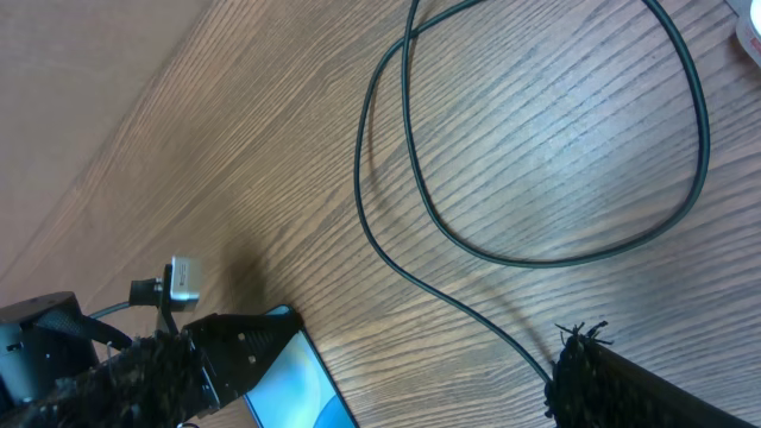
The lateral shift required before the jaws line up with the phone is three inches left.
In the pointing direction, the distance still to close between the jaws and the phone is eight inches.
